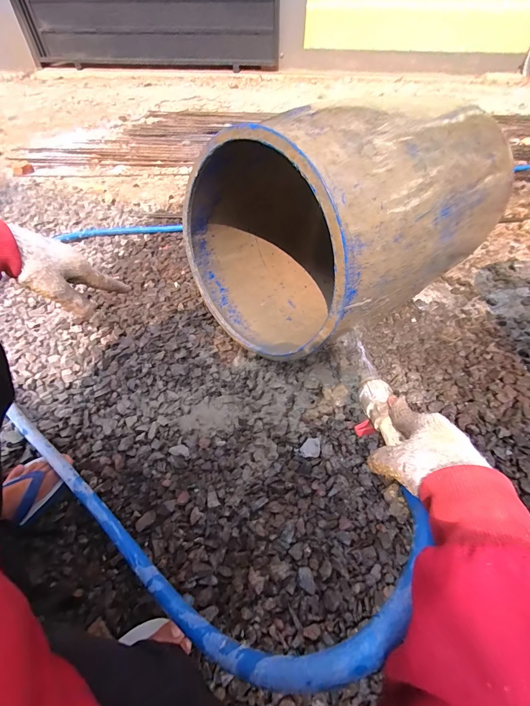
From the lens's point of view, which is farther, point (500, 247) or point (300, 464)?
point (500, 247)

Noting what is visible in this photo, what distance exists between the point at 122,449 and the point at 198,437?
0.517 feet

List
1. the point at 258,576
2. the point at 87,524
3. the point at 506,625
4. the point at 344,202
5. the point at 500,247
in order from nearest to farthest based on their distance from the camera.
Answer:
the point at 506,625 < the point at 344,202 < the point at 258,576 < the point at 87,524 < the point at 500,247

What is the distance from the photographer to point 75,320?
0.908 m

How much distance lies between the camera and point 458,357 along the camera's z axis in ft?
2.692

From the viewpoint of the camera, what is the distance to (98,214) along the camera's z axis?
1364 mm

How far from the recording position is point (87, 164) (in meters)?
1.835

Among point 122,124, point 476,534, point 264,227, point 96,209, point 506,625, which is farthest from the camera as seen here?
point 122,124

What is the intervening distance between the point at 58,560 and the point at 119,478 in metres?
0.148

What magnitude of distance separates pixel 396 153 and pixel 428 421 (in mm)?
434

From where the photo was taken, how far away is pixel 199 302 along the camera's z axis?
0.955m

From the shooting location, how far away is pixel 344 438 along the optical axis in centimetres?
63.4

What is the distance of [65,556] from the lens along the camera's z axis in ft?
1.670

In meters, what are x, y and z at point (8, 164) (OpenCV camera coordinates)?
(-1.524, -1.123, 1.868)

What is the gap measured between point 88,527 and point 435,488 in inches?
22.78

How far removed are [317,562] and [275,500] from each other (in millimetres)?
117

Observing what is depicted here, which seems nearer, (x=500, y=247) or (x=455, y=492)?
(x=455, y=492)

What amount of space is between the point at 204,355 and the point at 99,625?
0.533 m

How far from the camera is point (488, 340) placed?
2.876 ft

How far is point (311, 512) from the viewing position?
21.84 inches

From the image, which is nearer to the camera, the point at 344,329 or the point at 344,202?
the point at 344,202

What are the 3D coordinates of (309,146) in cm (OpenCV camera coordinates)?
(6.3, -29.5, 44.8)

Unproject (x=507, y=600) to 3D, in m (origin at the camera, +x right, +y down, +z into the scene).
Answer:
(0.128, 0.131, 0.166)
